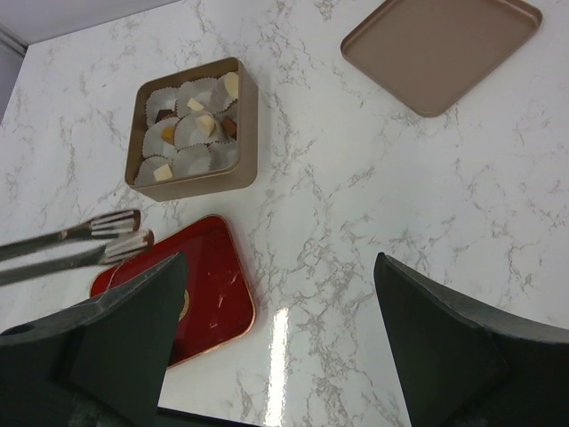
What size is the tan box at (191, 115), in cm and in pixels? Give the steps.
Real span ≈ 19.8 cm
Edge pixels: (190, 195), (192, 68)
Span in the image = √((192 − 190)² + (195 − 68)²) = 127 px
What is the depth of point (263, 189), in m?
0.480
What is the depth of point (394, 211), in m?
0.410
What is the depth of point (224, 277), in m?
0.456
